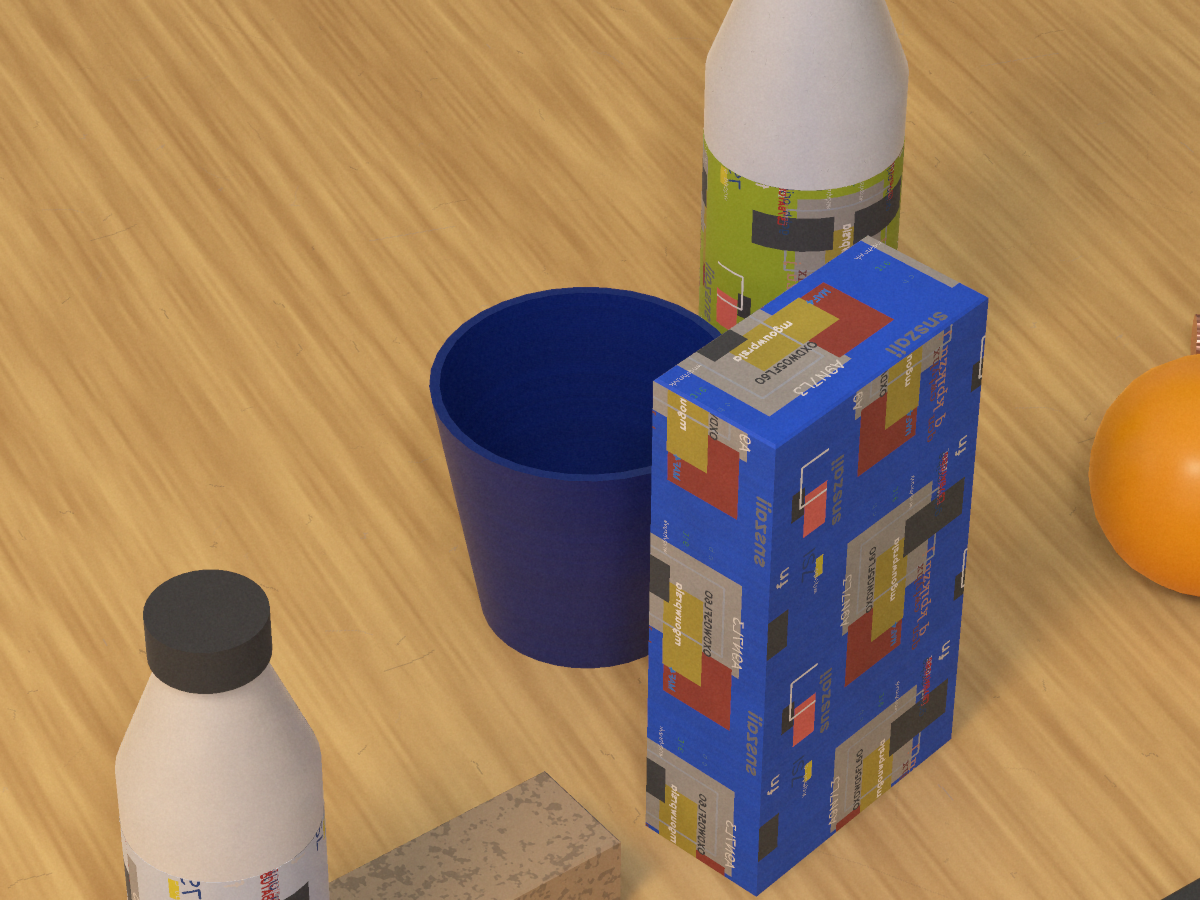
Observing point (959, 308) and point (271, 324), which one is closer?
point (959, 308)

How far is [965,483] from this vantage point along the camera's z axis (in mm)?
1059

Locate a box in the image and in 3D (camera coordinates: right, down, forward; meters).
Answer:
(809,558), at (0.054, 0.028, 1.011)

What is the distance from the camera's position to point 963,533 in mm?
1071

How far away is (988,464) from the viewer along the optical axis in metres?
1.22

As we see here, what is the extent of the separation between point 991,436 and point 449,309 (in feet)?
0.61

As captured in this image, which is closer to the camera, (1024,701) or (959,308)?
(959,308)

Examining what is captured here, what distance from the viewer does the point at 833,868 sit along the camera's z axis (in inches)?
42.62

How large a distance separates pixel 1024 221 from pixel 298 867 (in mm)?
466

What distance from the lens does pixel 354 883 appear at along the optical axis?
104.1 cm

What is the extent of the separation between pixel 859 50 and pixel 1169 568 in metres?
0.18

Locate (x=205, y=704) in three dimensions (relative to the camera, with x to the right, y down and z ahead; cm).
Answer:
(-9.4, 6.0, 92.2)

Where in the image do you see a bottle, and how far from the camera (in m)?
(218, 756), 0.926 m

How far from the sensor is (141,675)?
45.00 inches

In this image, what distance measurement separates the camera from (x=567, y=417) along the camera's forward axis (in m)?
1.17

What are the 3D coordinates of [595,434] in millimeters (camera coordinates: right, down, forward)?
(-1, -5, 1175)

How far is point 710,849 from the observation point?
1077 mm

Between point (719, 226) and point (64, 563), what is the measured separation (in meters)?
0.22

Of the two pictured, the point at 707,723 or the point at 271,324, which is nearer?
the point at 707,723
